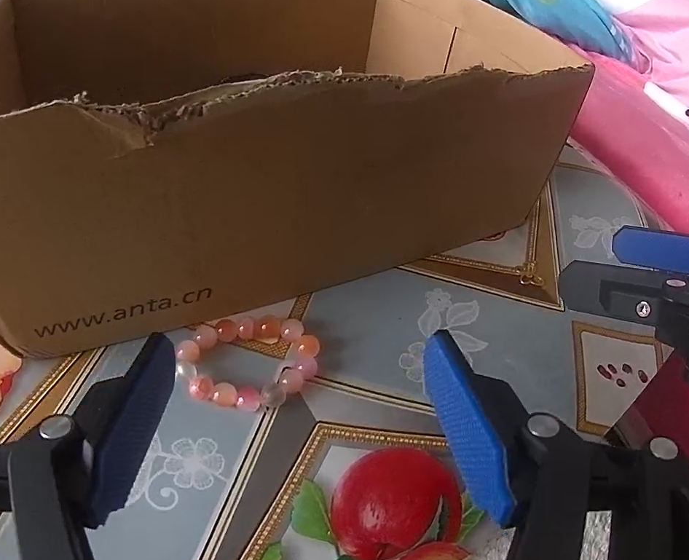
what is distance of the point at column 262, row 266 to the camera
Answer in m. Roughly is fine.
The camera is 0.18 m from the point at column 262, row 266.
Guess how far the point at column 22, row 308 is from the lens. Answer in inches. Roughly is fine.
It's about 5 in away.
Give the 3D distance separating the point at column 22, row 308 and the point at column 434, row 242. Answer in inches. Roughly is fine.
Best guess: 8 in.
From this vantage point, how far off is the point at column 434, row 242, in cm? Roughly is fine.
About 23 cm from the camera.
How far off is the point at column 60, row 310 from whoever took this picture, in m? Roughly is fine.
Looks like 0.15 m.
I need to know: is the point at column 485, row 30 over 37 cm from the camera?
no
